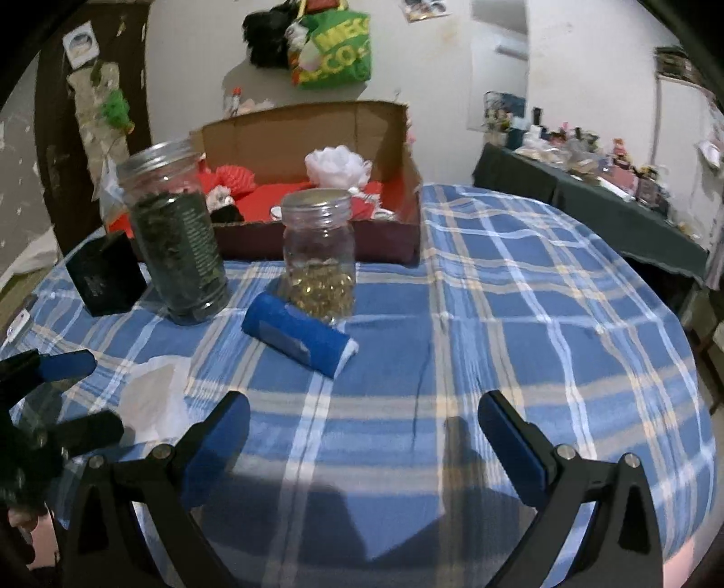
Question: How far does the blue rolled cloth lie from the point of view of this shot?
Answer: 153 mm

Question: closer to camera: the cardboard box or the white plush?
Answer: the white plush

Question: Find the true width of the blue rolled cloth.
Answer: 26 mm

